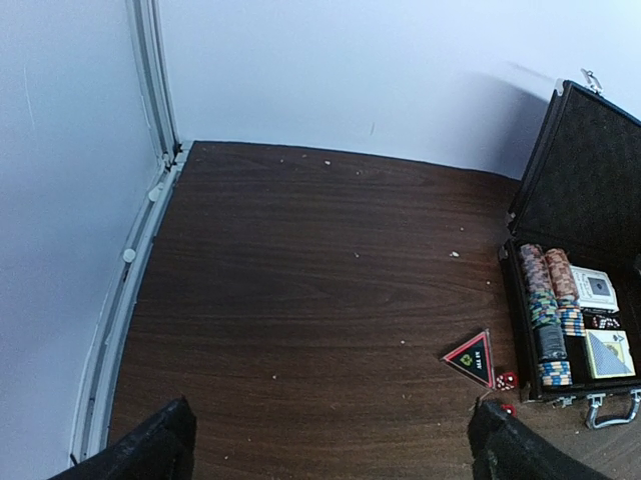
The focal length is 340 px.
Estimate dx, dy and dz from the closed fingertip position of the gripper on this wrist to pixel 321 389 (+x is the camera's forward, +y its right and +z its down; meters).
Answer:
(0.195, -0.008, 0.074)

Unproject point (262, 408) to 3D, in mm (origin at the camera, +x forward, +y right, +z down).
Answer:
(270, -58, 140)

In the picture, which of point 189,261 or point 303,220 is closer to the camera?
point 189,261

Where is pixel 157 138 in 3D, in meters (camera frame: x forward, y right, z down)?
(0.451, -0.262, -0.170)

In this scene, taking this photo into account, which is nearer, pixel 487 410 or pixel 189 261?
pixel 487 410

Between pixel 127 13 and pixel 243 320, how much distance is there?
1.286ft

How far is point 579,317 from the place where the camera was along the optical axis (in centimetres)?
31.8

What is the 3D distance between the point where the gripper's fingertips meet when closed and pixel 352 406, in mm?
209

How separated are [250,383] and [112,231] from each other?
0.260 meters

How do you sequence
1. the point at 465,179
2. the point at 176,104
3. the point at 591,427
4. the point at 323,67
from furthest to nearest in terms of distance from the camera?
the point at 465,179
the point at 176,104
the point at 323,67
the point at 591,427

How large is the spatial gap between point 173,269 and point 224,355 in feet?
0.372

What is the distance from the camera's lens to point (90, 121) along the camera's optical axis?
11.08 inches

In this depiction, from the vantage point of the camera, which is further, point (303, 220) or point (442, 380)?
point (303, 220)

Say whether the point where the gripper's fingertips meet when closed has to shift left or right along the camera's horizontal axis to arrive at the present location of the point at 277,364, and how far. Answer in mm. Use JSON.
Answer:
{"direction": "left", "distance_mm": 48}

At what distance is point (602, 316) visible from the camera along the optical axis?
0.349m

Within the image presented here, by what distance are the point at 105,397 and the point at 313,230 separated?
0.966 ft

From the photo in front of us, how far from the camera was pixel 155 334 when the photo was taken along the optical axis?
293 millimetres

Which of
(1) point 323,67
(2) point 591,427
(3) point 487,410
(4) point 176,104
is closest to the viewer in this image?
(3) point 487,410

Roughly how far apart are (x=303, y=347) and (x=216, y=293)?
4.11 inches

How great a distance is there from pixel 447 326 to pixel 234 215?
0.900 ft

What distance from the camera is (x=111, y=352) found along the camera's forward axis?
0.287m

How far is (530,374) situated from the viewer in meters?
0.292

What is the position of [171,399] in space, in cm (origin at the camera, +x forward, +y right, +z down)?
(26.1, -14.2, 13.6)

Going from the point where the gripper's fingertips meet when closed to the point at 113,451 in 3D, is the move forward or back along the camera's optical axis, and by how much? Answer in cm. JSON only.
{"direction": "back", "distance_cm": 3.5}

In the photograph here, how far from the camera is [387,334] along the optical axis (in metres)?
0.328

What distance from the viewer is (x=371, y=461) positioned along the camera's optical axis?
0.253 meters

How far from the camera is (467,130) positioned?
1.518 feet
